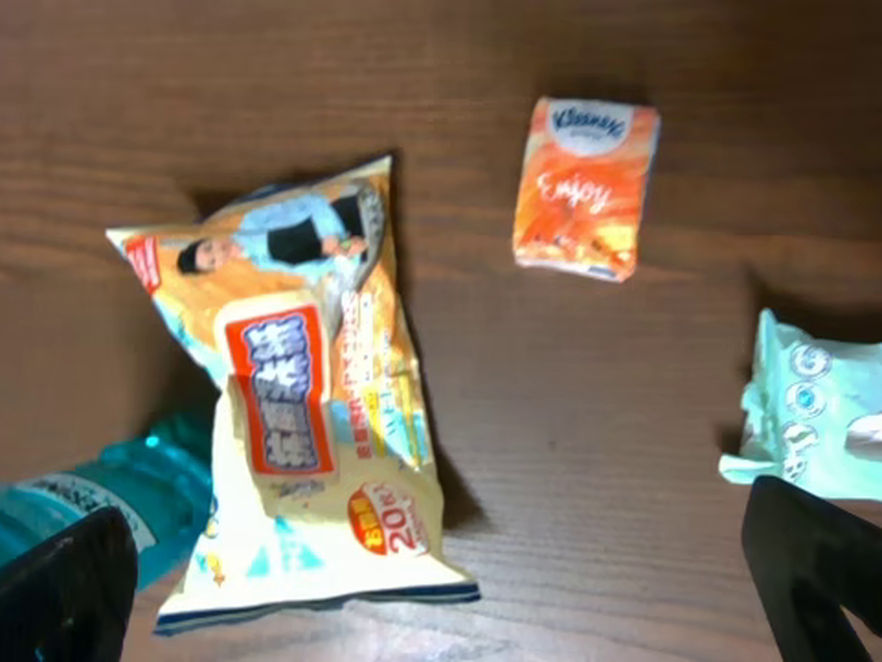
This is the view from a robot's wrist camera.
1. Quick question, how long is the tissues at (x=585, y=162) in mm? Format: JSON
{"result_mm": 74}
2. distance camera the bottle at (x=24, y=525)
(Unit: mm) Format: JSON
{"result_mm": 198}
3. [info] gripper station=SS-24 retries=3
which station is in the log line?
it's SS-24
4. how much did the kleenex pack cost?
i can't tell what it cost from a photo.
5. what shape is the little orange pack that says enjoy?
it's roughly a rectangle with slightly rounded corners.
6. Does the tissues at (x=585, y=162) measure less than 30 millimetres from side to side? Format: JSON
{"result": false}
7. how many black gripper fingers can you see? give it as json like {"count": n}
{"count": 2}
